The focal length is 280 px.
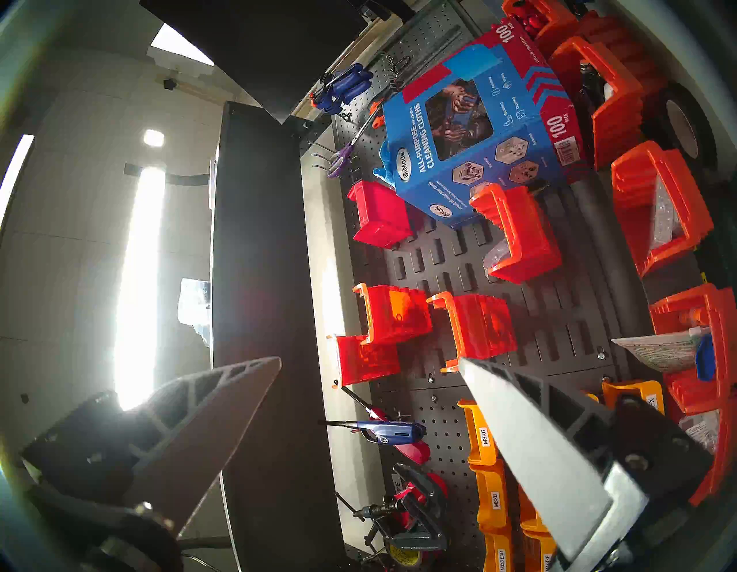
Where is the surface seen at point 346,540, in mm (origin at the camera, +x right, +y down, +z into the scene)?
(-71, 853, 820)

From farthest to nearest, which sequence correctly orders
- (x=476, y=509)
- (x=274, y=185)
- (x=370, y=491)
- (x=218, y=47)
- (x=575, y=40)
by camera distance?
(x=274, y=185) > (x=370, y=491) > (x=218, y=47) > (x=476, y=509) > (x=575, y=40)

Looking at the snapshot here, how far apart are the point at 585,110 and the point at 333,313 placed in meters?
0.869

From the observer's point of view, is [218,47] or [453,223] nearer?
[453,223]

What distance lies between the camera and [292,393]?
715mm

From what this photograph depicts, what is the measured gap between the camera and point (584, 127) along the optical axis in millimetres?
309

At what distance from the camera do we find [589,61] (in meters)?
0.228

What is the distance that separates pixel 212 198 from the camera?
2.466 ft

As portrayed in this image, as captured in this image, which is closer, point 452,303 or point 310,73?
point 452,303

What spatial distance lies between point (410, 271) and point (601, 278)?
1.153 ft

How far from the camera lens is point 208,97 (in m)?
1.076

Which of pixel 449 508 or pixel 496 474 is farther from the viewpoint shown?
pixel 449 508

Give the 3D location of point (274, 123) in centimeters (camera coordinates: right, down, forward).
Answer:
(-34.0, -59.7, 96.8)

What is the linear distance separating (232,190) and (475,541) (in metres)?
1.012

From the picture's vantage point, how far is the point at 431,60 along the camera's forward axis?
608 millimetres

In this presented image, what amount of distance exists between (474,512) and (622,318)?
0.423 metres

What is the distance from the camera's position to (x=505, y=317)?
42.6 centimetres

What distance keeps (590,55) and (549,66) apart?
0.163ft

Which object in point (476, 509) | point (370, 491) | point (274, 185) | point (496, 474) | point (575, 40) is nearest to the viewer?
point (575, 40)

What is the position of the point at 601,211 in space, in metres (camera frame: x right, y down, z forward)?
(0.347, -0.110, 0.368)

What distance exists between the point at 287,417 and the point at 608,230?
76.3 centimetres

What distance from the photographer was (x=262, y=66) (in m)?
0.644

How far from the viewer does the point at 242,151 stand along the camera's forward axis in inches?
32.67
